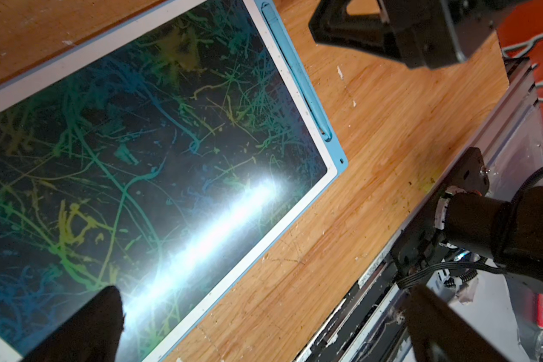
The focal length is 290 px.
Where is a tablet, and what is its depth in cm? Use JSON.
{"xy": [130, 170], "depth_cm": 18.8}
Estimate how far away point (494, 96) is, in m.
0.415
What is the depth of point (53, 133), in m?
0.167
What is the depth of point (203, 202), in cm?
21.3
